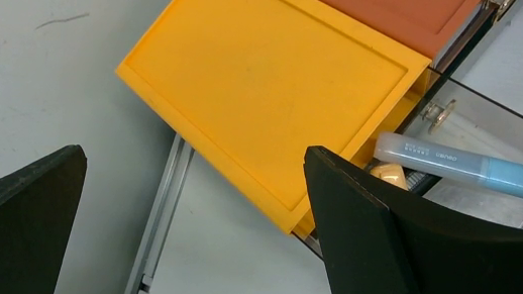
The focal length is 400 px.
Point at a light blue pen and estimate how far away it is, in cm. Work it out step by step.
Pixel: (453, 164)
Edge pixels: (450, 179), (458, 148)
Size in pixels = √((458 - 450)² + (179 - 148)²) = 32 px
Actual size ≈ 2.3 cm
Depth = focal length · actual size / size in pixels = 400 · 2.3 / 32 = 28.7 cm
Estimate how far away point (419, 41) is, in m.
0.28
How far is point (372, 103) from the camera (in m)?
0.28
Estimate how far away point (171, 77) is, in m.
0.37
